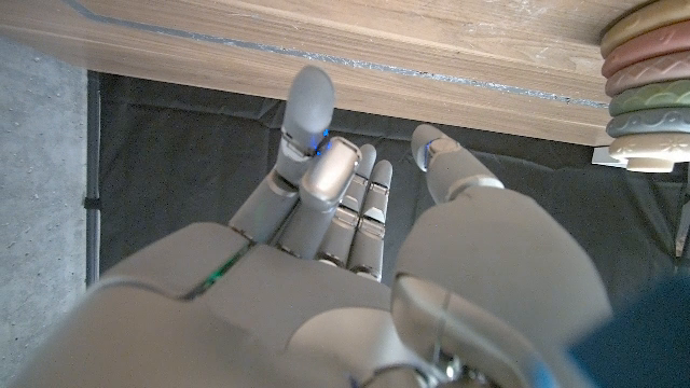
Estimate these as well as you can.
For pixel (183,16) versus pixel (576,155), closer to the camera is pixel (183,16).
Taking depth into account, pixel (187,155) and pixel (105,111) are one hundred eighty-nine millimetres apart.
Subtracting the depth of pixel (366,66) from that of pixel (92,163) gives one hundred ninety-seven millimetres.
